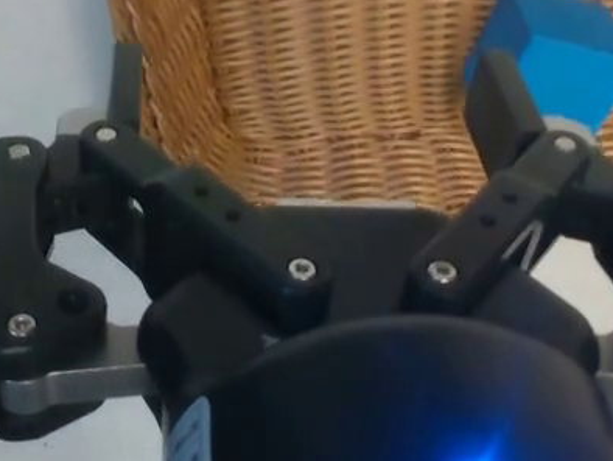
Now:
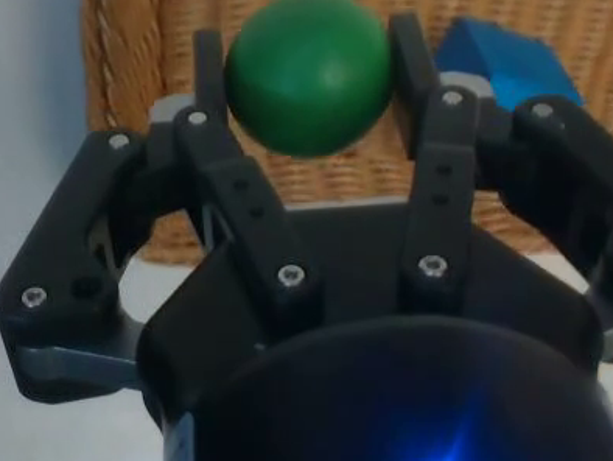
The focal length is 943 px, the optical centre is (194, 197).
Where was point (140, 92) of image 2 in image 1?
[189, 82]
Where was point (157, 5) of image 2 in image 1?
out of view
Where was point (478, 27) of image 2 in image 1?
out of view
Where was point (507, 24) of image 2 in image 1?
out of view
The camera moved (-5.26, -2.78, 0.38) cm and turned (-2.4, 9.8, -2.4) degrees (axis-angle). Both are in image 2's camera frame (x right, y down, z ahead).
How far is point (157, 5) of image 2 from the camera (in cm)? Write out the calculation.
Match in image 1: out of view, so can't triangulate
Estimated depth ≈ 42.6 cm
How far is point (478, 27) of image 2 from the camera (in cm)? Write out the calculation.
Match in image 1: out of view, so can't triangulate
Estimated depth ≈ 43.7 cm
